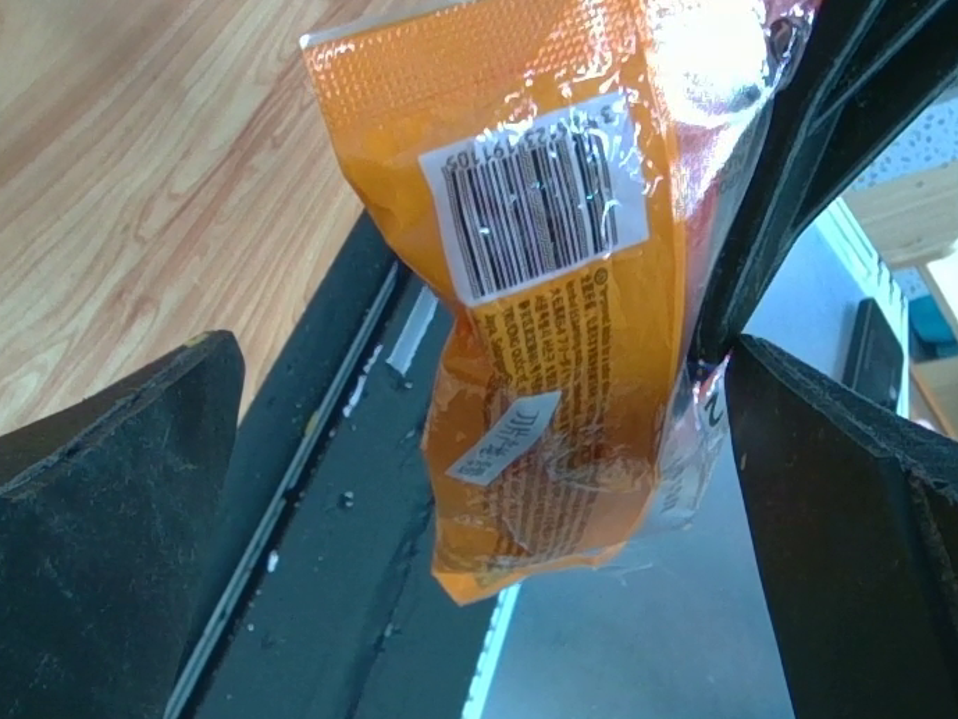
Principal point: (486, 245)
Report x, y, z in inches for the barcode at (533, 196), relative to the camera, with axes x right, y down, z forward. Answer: (0.2, -0.2, 4.0)
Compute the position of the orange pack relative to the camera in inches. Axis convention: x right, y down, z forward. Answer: (0.3, -0.6, 3.9)
